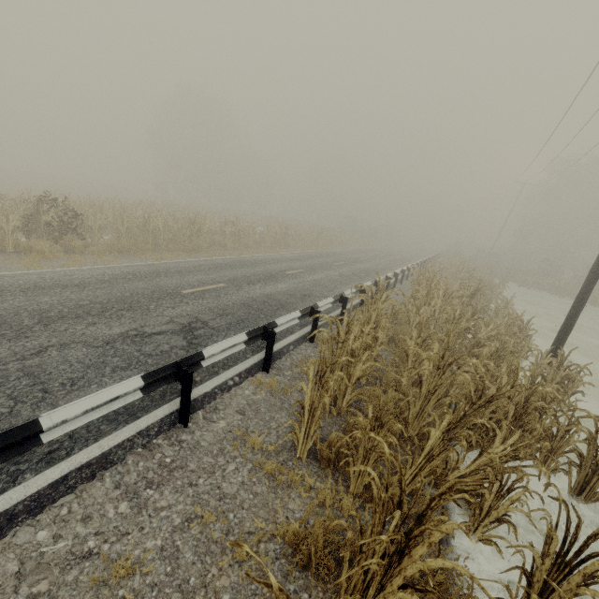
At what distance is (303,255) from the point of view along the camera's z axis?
2058cm

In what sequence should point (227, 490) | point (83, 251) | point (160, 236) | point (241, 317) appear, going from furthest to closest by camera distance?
point (160, 236) → point (83, 251) → point (241, 317) → point (227, 490)

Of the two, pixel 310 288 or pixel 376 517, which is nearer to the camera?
pixel 376 517

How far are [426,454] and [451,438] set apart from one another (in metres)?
0.44

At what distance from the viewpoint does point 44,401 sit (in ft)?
12.8

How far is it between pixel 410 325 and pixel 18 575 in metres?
8.35

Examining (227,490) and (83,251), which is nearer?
(227,490)

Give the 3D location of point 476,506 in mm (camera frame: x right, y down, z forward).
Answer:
(1291, 1509, 2180)

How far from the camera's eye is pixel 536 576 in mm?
2723

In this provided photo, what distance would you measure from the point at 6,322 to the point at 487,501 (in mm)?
8015

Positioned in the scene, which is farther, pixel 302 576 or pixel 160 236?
pixel 160 236

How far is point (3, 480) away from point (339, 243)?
3490 cm

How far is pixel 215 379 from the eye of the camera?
16.9 ft

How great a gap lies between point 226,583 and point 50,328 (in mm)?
5238

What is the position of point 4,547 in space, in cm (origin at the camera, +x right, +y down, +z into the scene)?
(-251, 210, 254)

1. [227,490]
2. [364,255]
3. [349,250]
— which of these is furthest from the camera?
[349,250]

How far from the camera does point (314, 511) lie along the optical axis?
134 inches

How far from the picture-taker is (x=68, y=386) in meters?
4.25

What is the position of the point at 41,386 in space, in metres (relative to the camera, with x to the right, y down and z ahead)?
(-3.56, 1.20, 4.14)

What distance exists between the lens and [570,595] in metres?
2.50

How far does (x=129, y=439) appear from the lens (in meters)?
3.70

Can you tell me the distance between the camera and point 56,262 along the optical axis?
1005 cm
